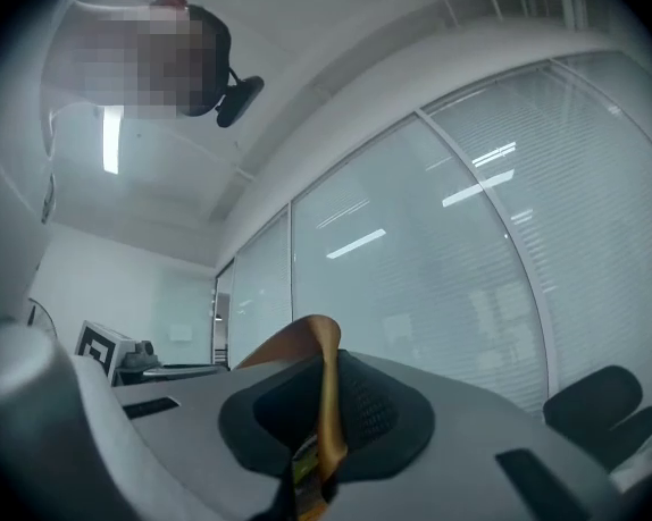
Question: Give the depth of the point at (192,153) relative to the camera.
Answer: Depth: 159.3 cm.

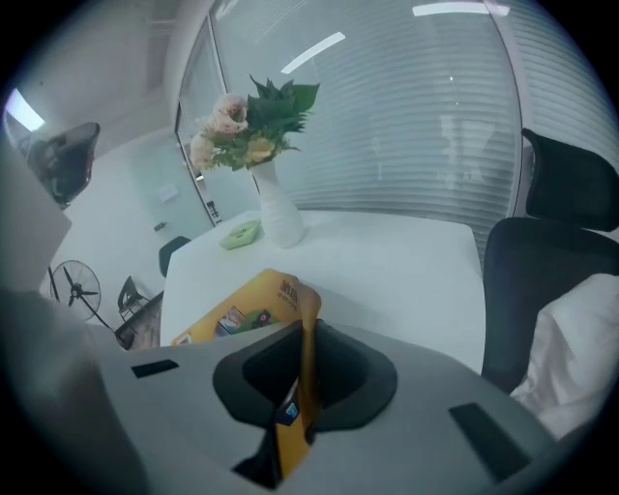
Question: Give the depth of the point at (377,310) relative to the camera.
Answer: Depth: 18.1 cm.

